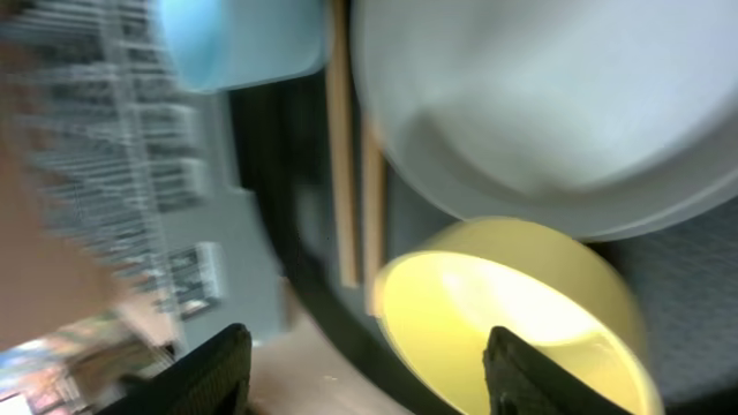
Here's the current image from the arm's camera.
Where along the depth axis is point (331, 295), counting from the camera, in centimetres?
31.9

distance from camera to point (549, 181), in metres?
0.182

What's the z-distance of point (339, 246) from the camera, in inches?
11.6

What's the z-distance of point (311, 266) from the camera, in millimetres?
327

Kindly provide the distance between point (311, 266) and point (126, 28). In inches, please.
8.6

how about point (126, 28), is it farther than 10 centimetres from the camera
yes

